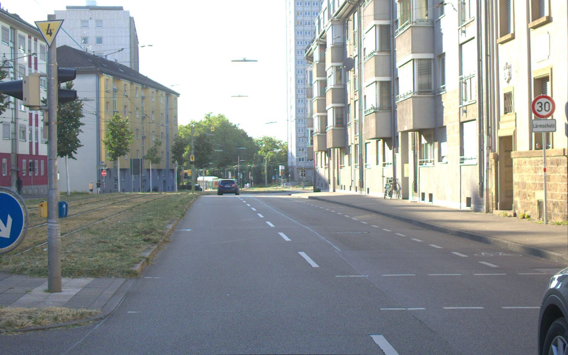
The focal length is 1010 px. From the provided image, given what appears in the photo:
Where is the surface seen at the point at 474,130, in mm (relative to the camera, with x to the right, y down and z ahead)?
(6639, -1504, 34989)

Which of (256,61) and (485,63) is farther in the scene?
(256,61)

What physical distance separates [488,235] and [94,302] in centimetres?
1306

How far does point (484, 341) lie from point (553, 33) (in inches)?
732

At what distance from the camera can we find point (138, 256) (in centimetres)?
1745

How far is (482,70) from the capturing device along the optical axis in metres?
33.6

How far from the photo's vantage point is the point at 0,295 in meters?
12.5

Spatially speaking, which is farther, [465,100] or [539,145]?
[465,100]

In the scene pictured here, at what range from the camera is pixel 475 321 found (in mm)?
10584

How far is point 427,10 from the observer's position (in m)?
39.6

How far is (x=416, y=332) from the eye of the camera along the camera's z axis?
994 centimetres

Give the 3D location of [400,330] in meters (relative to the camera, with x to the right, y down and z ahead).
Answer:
(1.17, 1.53, 10.02)

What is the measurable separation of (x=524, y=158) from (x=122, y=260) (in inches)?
614

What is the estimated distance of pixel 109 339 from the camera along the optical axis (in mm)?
9488

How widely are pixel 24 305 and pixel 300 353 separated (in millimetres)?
4284

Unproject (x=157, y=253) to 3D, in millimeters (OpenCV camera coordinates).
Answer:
(-2238, 1416, 18208)

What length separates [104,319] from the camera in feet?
35.1

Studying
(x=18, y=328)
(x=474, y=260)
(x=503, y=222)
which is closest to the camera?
(x=18, y=328)

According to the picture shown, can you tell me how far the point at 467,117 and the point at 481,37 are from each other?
10.4 feet

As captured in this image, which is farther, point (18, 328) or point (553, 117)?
point (553, 117)

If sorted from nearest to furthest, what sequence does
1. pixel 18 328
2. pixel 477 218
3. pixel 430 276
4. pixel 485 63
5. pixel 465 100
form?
1. pixel 18 328
2. pixel 430 276
3. pixel 477 218
4. pixel 485 63
5. pixel 465 100

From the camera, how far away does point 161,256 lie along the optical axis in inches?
731

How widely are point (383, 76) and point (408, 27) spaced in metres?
6.67
